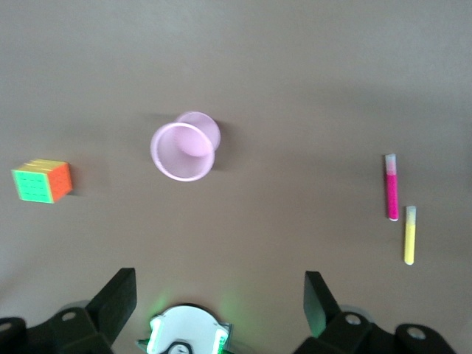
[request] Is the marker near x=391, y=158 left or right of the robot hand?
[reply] Right.
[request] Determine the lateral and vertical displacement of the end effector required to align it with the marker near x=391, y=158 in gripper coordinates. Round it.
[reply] Right by 11 inches; up by 3 inches.
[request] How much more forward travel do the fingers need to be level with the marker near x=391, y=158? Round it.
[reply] 13 inches.
